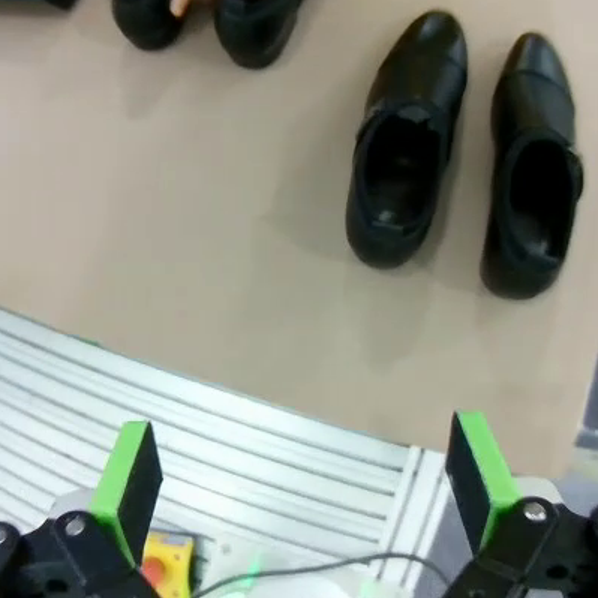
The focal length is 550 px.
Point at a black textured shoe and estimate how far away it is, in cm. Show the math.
Location: (403, 146)
Edges: (362, 126), (451, 150)
Apparent size = sqrt((451 - 362)^2 + (150 - 126)^2) = 92 px
Real size ≈ 7.6 cm
Depth = focal length * real size / apparent size = 550 * 7.6 / 92 = 45.4 cm
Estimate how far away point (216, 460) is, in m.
0.614
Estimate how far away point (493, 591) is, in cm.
8.2
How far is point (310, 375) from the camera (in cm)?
48.7
